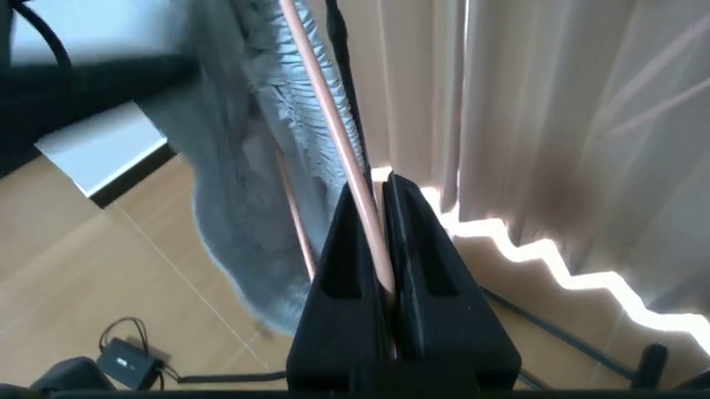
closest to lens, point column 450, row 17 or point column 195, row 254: Point column 450, row 17.
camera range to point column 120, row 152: 176.9 cm.
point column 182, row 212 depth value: 155.6 cm.
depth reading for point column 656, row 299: 92.9 cm.
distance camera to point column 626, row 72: 62.4 cm.
